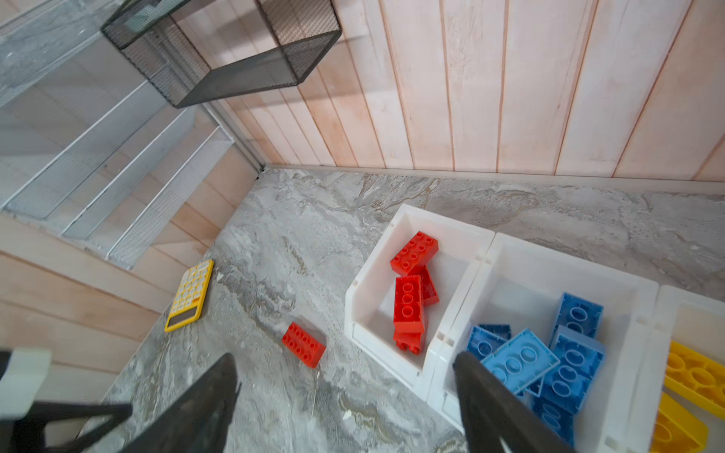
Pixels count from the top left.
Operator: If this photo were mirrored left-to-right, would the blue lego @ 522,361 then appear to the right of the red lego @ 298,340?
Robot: no
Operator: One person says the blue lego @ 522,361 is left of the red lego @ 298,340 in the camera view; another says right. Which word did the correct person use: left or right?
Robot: right
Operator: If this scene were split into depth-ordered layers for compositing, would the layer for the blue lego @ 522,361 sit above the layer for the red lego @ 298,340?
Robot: yes
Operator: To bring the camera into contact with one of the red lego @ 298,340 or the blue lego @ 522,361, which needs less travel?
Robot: the blue lego
